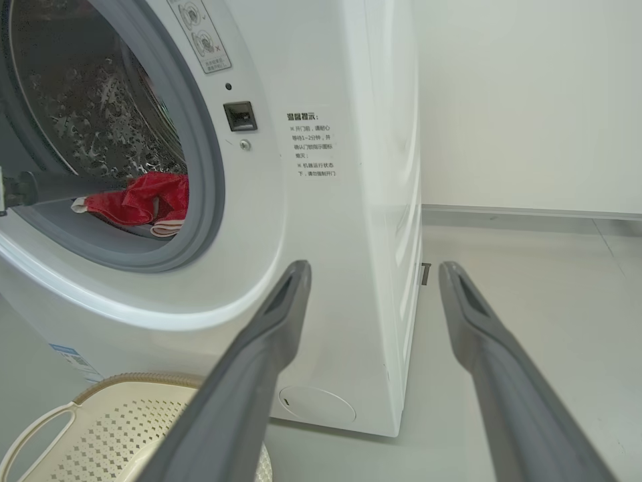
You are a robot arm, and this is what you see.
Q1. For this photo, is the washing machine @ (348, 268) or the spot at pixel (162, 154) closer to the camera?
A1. The washing machine @ (348, 268)

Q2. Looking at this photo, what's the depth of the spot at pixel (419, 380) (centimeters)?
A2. About 53.7 cm

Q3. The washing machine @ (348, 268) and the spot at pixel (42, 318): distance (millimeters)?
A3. About 504 mm

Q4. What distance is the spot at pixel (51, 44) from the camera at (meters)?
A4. About 0.498 m

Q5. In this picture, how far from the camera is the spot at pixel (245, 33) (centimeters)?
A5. About 21.3 cm

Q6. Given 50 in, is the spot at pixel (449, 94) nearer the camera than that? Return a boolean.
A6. True

